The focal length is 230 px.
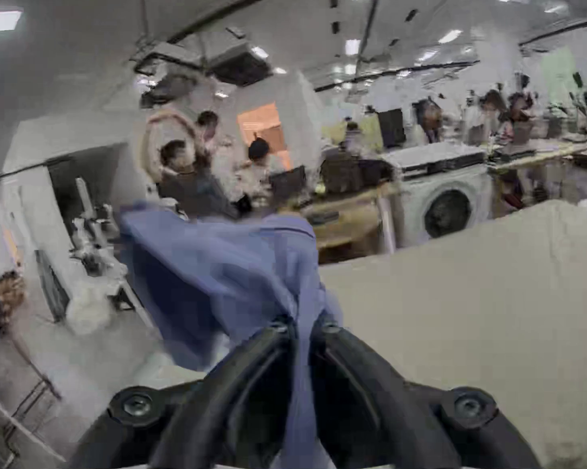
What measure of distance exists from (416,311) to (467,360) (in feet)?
0.590

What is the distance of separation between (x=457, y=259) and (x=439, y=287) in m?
0.144

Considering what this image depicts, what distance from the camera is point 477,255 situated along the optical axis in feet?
1.864

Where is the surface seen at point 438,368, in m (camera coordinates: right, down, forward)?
(0.281, 0.276, 0.346)

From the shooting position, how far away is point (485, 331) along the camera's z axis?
36.4 centimetres

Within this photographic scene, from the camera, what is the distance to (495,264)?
50.5 centimetres

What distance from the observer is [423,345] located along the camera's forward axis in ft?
1.327

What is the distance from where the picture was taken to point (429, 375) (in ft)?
1.120

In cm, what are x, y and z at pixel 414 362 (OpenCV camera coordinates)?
(24.0, 26.7, 37.8)

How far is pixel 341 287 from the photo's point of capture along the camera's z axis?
0.637m

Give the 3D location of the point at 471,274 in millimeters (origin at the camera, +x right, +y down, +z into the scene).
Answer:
(503, 127, 517)

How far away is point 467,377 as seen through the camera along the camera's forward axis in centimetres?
30.2

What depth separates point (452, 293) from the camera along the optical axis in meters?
0.491

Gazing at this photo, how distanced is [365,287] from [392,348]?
0.212 metres

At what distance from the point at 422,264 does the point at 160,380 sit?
784mm

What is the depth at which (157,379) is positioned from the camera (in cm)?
42.8
